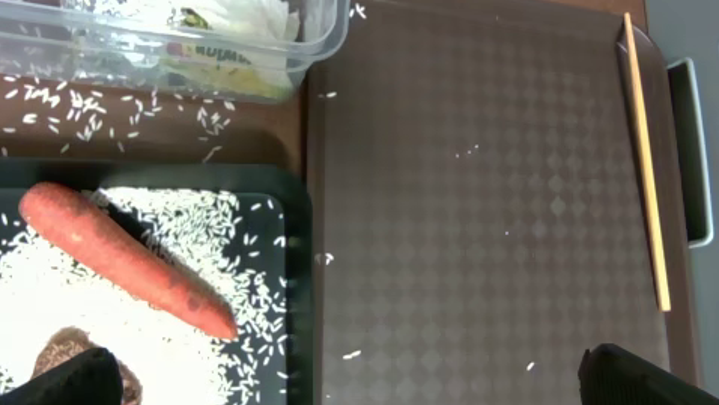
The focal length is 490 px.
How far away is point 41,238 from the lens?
0.880 feet

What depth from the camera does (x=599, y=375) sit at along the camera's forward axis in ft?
0.300

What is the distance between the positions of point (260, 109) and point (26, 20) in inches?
5.52

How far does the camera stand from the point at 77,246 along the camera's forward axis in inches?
9.95

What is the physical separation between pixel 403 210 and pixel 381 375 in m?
0.108

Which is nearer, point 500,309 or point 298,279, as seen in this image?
point 298,279

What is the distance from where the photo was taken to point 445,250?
337 millimetres

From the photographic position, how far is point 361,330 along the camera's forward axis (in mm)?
312

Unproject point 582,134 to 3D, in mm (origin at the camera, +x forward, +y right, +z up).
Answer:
(386, 176, 53)

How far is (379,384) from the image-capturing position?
0.310 metres

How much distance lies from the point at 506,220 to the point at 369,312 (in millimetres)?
121

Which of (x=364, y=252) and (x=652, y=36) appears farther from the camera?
(x=652, y=36)

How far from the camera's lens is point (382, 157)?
33.6 centimetres

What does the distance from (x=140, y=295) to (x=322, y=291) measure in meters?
0.106

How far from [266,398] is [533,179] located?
24.0 cm

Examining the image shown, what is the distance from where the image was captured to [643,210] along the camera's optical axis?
38.9 centimetres

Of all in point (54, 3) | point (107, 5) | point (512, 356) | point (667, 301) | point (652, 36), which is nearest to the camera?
point (107, 5)

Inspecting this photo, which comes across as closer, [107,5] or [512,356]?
[107,5]

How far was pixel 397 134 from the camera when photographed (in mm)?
342

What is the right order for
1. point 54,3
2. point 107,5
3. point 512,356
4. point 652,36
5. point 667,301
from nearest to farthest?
point 107,5, point 54,3, point 512,356, point 667,301, point 652,36

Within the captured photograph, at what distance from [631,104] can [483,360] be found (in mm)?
245

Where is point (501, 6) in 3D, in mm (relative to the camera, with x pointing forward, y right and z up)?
(381, 111, 153)

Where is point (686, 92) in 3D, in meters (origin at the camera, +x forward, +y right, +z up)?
(0.392, 0.263, 0.088)
